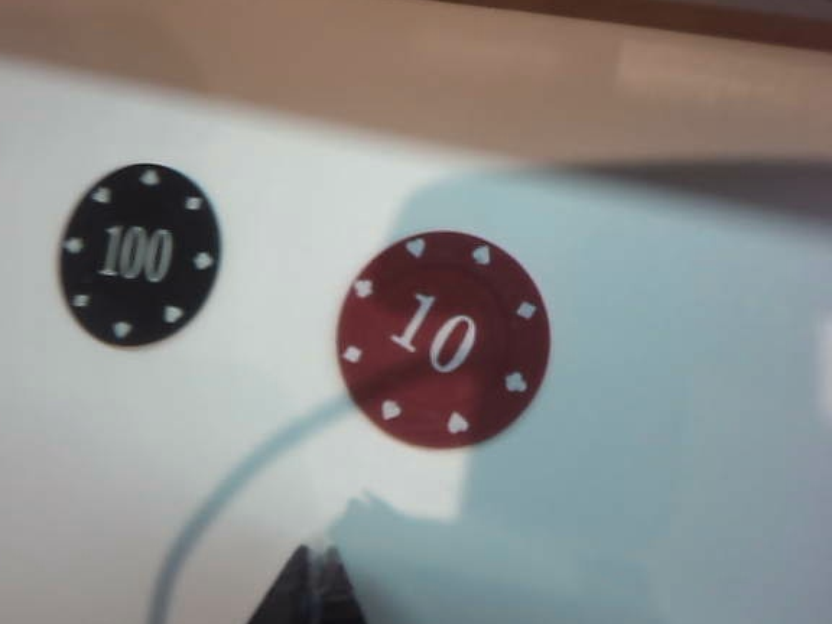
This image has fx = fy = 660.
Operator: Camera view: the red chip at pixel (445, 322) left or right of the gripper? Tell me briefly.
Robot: Going by the photo, right.
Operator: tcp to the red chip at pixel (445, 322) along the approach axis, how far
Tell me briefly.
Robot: Still 3.5 cm.
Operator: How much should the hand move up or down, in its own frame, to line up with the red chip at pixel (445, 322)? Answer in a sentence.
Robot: Jog 1.6 cm up.
